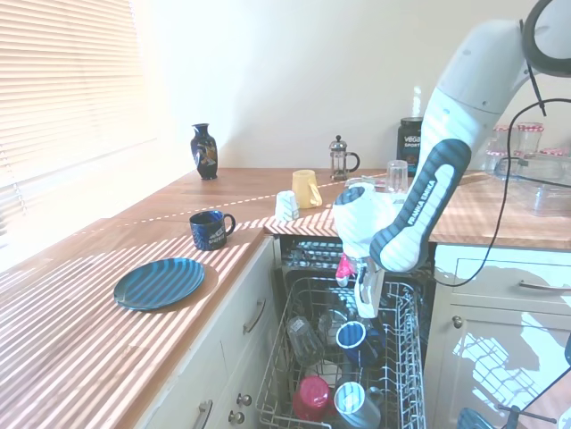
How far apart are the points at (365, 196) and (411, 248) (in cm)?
14.5
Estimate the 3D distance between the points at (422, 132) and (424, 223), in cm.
15.2
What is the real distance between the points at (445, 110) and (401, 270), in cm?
27.6
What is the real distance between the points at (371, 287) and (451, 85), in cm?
40.9
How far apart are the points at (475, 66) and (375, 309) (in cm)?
48.5
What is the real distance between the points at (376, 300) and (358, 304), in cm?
5.4
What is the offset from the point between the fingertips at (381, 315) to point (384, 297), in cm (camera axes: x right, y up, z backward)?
1.3, 4.3, -1.6
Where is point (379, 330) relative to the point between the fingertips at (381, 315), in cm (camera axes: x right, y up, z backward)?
-1.5, -2.2, 3.9
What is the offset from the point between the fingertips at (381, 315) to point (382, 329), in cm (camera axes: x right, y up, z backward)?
-1.0, -1.9, 4.5
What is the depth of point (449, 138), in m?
0.55
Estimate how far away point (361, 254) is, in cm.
74.2
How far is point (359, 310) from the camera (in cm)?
75.2
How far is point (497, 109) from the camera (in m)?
0.53
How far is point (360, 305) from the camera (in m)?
0.74
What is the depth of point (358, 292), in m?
0.72
